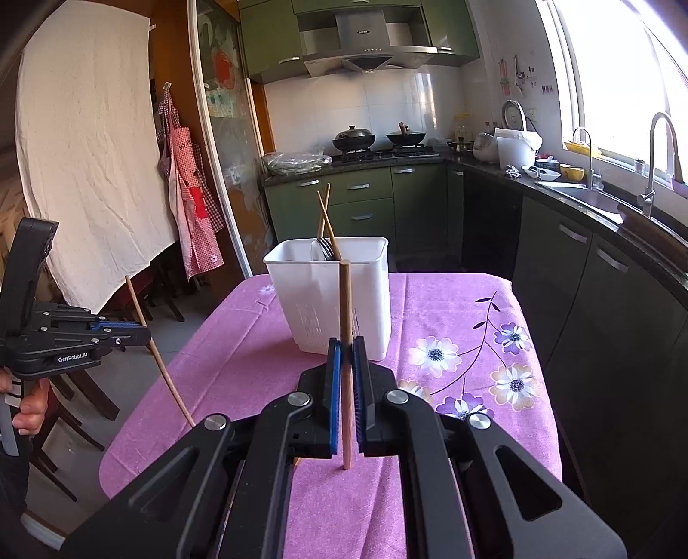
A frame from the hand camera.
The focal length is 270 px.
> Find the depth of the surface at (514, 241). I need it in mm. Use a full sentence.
From the viewpoint of this photo, the surface at (514, 241) is 984 mm away.
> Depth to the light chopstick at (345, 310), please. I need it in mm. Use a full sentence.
The picture puts the light chopstick at (345, 310) at a depth of 125 mm.
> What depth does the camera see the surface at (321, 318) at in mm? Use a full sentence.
The distance from the camera to the surface at (321, 318) comes out to 335 mm.
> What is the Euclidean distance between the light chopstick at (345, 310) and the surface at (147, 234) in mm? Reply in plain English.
Straight-line distance, the light chopstick at (345, 310) to the surface at (147, 234): 1250 mm.
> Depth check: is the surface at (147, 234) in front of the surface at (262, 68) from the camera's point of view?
yes
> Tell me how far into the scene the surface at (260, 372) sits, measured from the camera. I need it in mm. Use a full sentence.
The range from the camera to the surface at (260, 372) is 367 mm.
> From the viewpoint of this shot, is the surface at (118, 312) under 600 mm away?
no
